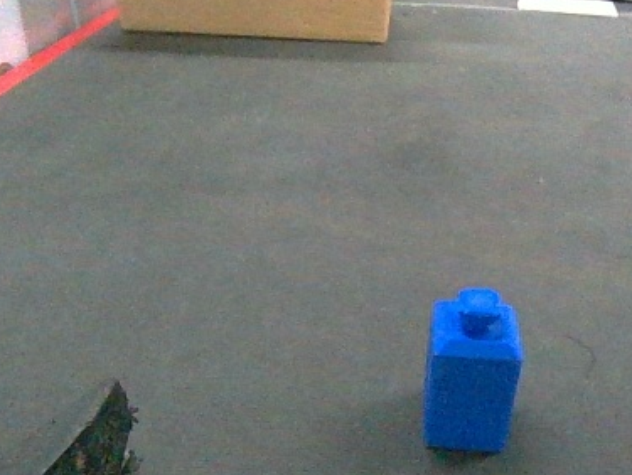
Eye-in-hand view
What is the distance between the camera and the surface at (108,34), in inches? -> about 47.0 in
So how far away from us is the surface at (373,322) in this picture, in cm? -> about 47.7 cm
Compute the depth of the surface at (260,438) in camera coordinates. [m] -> about 0.385 m
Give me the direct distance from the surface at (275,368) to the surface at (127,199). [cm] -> about 28.4 cm
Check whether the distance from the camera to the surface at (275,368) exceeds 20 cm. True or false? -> true
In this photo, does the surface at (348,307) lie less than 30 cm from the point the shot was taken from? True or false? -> false
